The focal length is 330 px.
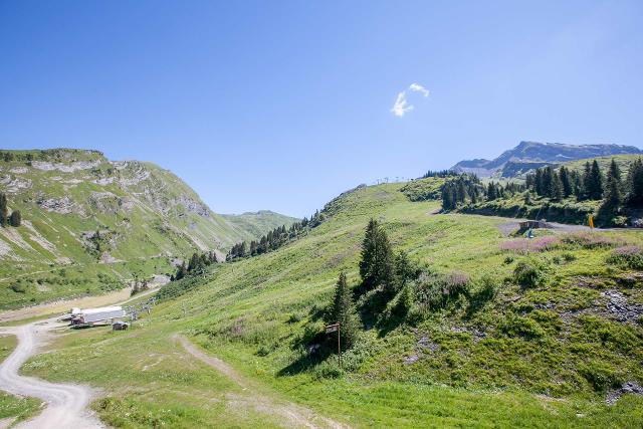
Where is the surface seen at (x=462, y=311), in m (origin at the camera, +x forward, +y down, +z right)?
(30.70, 9.00, 13.03)

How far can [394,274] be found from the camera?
3997cm

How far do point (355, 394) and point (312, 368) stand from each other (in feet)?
23.3

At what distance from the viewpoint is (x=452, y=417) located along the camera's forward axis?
64.3 feet

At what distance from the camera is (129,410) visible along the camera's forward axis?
26.8 meters

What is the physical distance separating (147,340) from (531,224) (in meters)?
71.5

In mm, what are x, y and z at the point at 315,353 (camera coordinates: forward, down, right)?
(33781, 14086, -561)

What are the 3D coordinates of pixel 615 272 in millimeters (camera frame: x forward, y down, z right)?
(28156, 4934, 24884)

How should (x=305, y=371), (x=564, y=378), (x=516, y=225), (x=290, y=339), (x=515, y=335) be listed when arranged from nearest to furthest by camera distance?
(x=564, y=378)
(x=515, y=335)
(x=305, y=371)
(x=290, y=339)
(x=516, y=225)

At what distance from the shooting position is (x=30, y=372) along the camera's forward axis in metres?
47.0

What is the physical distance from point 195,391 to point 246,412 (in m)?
8.49

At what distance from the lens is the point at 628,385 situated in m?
19.8

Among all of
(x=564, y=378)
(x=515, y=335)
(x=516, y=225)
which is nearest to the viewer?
(x=564, y=378)

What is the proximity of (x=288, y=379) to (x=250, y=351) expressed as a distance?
40.6 ft

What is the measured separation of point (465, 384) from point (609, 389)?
8033mm

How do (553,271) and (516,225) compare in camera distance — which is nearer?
(553,271)

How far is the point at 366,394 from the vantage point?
24578 millimetres

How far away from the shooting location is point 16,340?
7694 cm

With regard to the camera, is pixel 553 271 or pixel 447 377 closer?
pixel 447 377

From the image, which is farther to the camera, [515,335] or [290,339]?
[290,339]

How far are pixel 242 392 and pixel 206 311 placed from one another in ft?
165

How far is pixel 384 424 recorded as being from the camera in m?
19.7

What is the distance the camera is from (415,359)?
90.2ft
